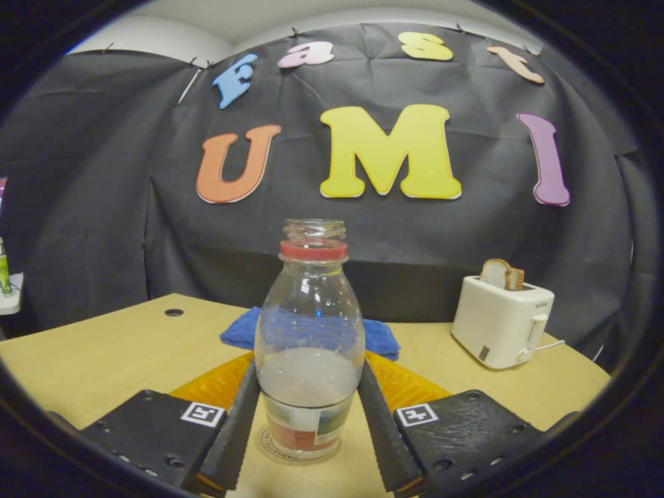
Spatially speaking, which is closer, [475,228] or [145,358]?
[145,358]

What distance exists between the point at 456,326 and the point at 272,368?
507mm

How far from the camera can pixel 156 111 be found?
73.7cm

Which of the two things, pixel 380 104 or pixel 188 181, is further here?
pixel 188 181

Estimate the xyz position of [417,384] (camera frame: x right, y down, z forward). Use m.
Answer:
(0.044, 0.075, 0.091)

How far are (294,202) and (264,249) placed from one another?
6.75 inches

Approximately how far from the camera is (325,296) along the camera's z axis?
0.104 meters

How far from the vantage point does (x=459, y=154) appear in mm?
476

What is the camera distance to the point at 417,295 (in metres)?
0.547

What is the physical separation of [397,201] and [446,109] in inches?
14.19

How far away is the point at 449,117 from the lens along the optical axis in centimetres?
47.8

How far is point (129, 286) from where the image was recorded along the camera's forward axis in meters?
0.689

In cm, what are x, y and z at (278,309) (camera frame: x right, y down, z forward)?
(-2.4, 3.2, 10.3)

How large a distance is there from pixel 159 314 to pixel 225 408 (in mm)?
611

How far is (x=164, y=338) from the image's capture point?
0.372m

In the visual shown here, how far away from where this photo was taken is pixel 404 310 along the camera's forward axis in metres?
0.568

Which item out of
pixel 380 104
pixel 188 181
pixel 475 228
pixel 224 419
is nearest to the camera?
pixel 224 419

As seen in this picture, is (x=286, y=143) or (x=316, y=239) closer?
(x=316, y=239)

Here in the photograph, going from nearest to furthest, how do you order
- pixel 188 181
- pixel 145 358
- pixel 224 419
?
pixel 224 419 < pixel 145 358 < pixel 188 181

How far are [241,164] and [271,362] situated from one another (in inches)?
29.26

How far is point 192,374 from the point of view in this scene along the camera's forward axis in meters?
0.277

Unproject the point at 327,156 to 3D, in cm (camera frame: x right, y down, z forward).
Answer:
(-0.9, -29.1, 60.0)
